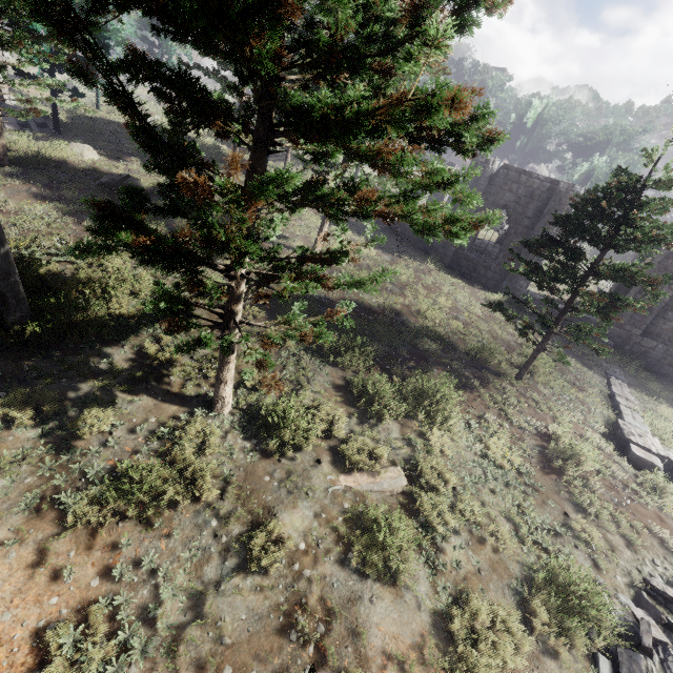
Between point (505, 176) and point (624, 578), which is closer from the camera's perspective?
point (624, 578)

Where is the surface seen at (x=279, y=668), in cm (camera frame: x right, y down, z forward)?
(-75, 431, 438)

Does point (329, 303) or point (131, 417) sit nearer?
point (131, 417)

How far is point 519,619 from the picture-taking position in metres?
6.00

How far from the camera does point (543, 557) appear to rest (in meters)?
7.21

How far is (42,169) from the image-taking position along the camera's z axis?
49.1ft

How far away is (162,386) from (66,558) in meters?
3.49

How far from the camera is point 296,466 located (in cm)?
682

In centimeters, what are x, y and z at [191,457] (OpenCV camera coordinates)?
(-266, 224, 620)

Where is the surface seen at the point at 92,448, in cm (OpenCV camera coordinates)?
(-429, 196, 590)

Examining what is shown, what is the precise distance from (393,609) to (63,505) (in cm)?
537

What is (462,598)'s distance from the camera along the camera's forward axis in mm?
5902

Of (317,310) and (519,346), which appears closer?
(317,310)

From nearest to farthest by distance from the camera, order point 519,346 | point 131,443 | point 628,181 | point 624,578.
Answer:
point 131,443, point 624,578, point 628,181, point 519,346

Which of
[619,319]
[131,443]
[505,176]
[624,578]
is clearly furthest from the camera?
[505,176]

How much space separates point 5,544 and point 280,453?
4.02 m

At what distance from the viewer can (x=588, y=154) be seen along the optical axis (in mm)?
48281

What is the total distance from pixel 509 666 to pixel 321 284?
676 centimetres

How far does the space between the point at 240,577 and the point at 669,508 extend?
11681mm

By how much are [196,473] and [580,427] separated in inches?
488

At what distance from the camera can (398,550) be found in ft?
19.1

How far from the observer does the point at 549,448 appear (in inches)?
391

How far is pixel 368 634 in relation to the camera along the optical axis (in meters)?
4.91
